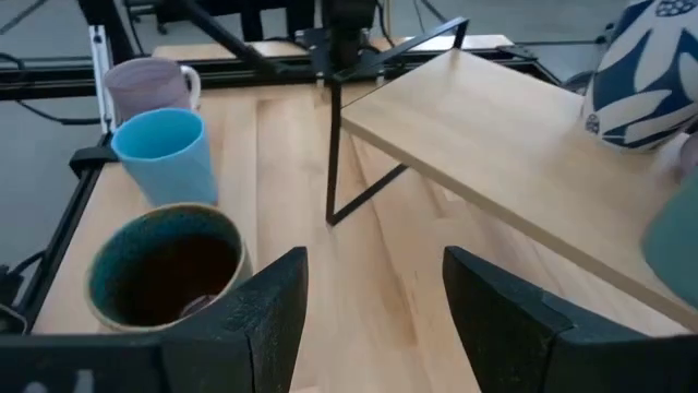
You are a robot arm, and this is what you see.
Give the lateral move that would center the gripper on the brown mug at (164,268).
left by 6.2 inches
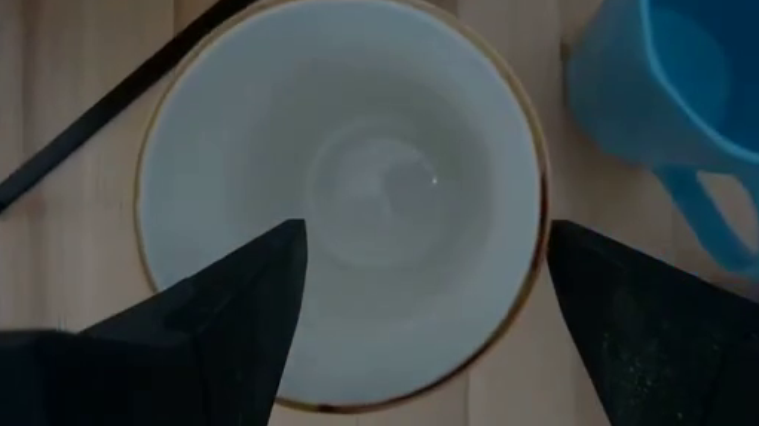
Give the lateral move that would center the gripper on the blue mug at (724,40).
right by 5.2 inches
